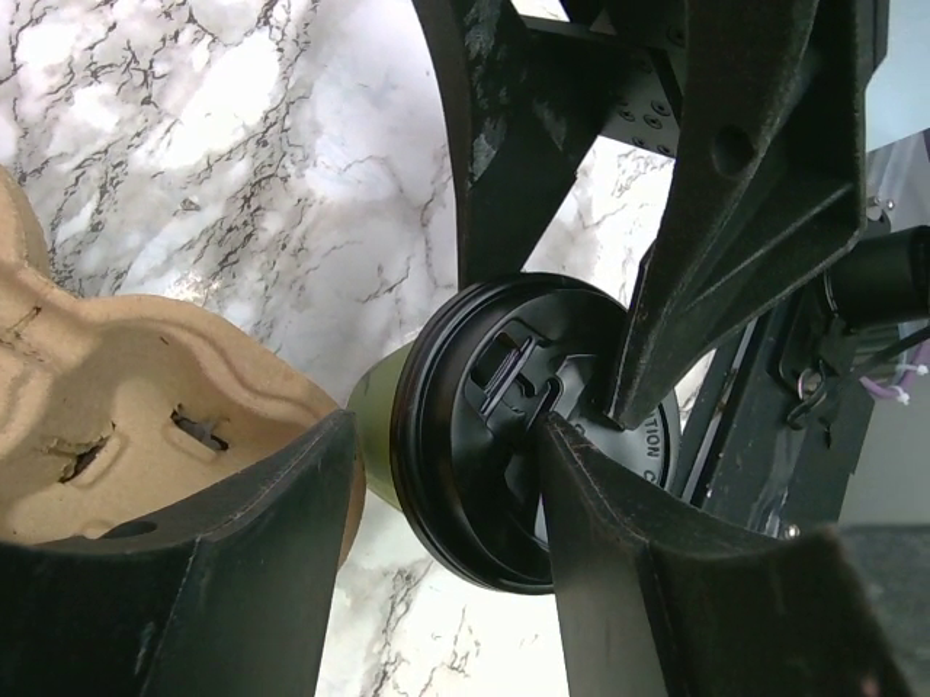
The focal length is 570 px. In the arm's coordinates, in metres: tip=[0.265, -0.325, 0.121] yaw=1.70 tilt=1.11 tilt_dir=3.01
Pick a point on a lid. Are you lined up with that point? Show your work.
Lid: at (487, 436)
Where the gripper would land if lowered vertically: (444, 427)
Offset right in the image ~ 0.006 m
Offset up in the image ~ -0.003 m
Image right, in the arm's axes = (cos(yaw), sin(yaw)) = (cos(1.70), sin(1.70)) = (-0.129, 0.992)
Image up, in the arm's axes = (-sin(yaw), cos(yaw)) = (-0.992, -0.129)
Move = offset right * image right + offset up * image up = 0.006 * (-0.129, 0.992) + (-0.003) * (-0.992, -0.129) = (0.002, 0.006) m
New position = tip + move = (0.265, -0.325) + (0.002, 0.006) = (0.267, -0.319) m
Distance to move = sqrt(0.002**2 + 0.006**2) = 0.006 m
Lined up (within 0.02 m)? 0.006 < 0.02, so yes
